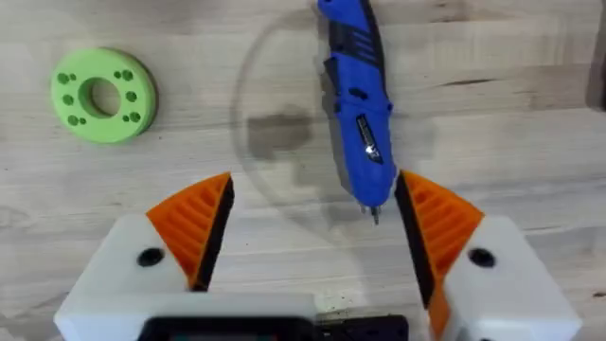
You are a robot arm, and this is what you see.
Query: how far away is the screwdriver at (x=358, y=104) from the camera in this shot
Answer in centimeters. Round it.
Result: 31 centimetres.
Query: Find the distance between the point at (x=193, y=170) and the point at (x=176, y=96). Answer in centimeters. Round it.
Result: Around 8 centimetres, point to point.
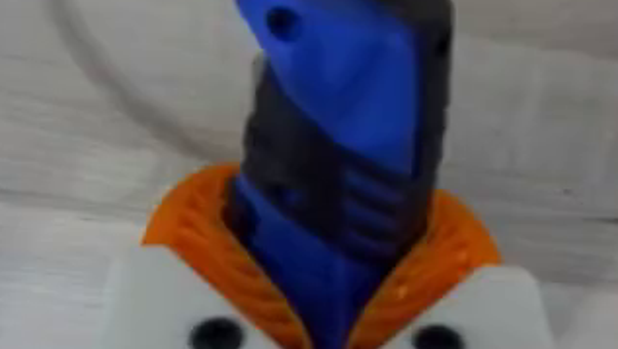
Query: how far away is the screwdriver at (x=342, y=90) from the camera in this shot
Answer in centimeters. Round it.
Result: 16 centimetres.
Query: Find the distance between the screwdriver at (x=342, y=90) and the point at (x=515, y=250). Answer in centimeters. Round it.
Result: Around 14 centimetres, point to point.
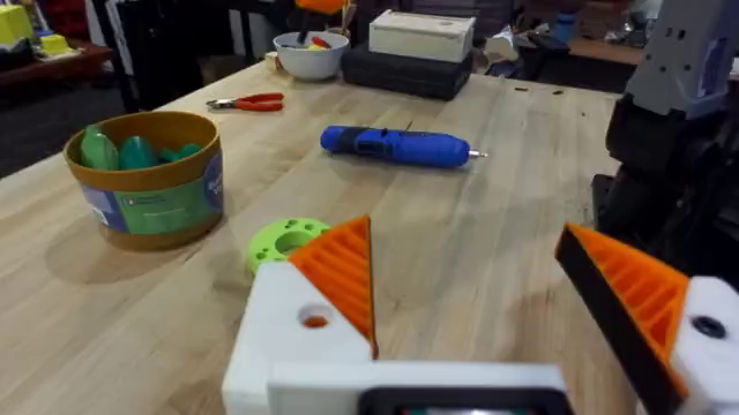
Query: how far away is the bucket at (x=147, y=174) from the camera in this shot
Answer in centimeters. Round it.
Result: 37 centimetres.
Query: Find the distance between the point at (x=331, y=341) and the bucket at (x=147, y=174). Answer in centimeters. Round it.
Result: Around 31 centimetres, point to point.
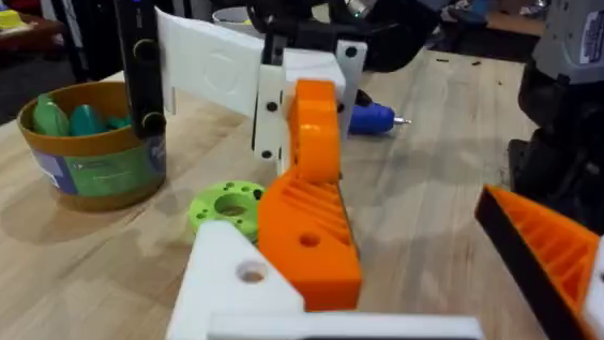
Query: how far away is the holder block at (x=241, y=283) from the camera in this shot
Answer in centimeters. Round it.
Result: 13 centimetres.
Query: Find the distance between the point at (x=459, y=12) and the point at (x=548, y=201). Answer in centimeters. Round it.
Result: Around 145 centimetres, point to point.
